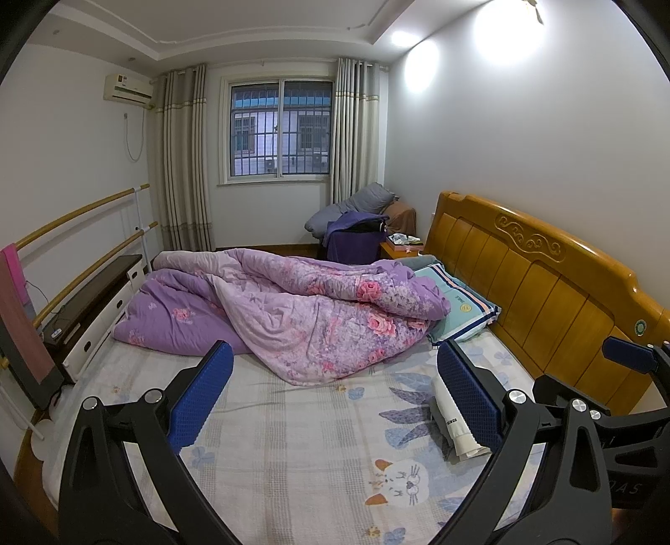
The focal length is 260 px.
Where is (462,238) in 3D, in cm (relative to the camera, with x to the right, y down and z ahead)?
(79.3, -20.4, 143.9)

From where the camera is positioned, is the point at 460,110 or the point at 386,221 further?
the point at 386,221

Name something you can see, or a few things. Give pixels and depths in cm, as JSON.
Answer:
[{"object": "bed", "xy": [292, 440], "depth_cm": 65.6}]

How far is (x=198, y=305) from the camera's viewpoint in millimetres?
1123

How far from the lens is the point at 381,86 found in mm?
2569

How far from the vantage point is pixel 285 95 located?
2587mm

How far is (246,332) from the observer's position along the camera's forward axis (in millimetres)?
984

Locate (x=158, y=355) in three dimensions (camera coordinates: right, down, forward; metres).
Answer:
(-0.768, 0.365, 0.890)

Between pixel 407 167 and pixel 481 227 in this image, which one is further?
pixel 407 167

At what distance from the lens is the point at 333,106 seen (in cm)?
259.4

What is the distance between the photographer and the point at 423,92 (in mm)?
1816

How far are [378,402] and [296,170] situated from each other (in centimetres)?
289.0

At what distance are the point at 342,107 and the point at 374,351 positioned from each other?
276.7 centimetres

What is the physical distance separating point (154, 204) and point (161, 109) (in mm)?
1217

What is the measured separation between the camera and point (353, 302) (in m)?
1.104

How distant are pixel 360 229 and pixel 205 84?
100.83 inches

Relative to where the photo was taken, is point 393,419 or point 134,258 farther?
point 134,258

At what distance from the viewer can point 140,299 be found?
1.062 metres
